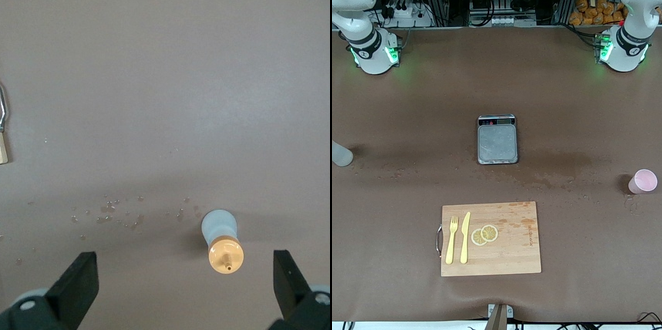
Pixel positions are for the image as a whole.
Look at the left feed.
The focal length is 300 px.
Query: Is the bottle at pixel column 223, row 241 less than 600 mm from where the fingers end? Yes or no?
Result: yes
